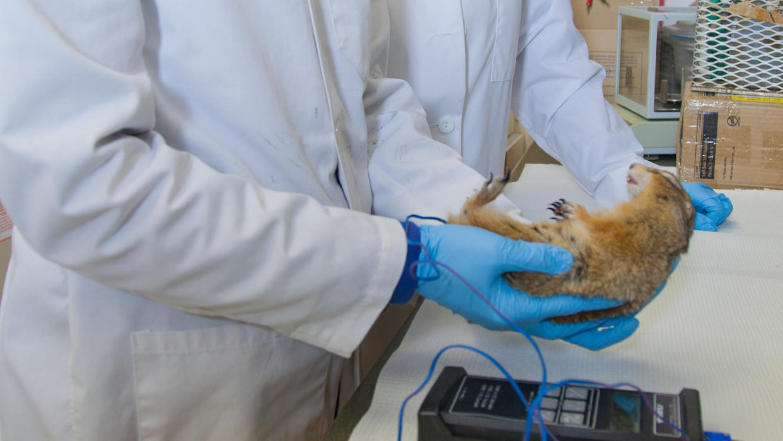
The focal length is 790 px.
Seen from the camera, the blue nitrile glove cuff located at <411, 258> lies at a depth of 0.68 m.
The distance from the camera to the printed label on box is 1.25 m.
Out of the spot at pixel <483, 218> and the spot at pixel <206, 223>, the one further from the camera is the spot at pixel <483, 218>.
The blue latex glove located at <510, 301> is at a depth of 0.68 m.
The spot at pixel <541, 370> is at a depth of 0.72 m.
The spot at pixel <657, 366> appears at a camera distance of 0.73 m.
